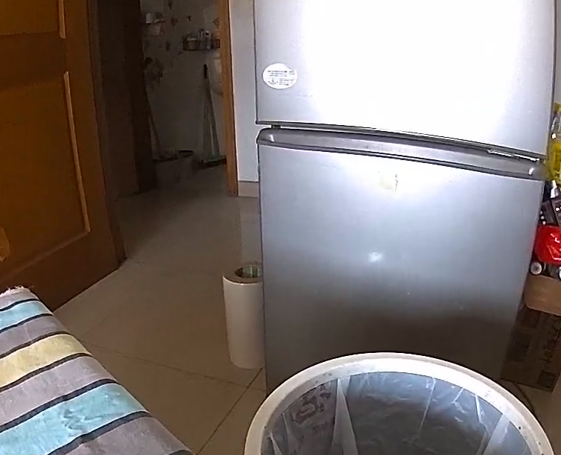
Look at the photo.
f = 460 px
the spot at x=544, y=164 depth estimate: 641 mm
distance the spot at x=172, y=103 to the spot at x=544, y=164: 3273 mm
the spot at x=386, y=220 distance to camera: 738 mm
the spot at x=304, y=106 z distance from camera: 751 mm
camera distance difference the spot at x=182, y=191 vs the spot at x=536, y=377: 1961 mm
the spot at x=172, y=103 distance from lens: 3530 mm
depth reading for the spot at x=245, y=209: 2557 mm
